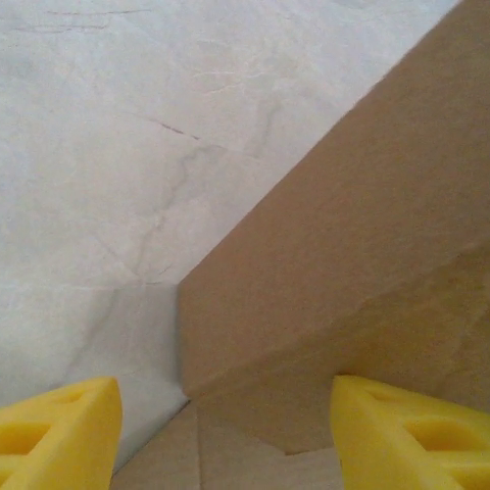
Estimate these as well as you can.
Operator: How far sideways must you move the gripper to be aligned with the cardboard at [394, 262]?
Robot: 0.029 m right
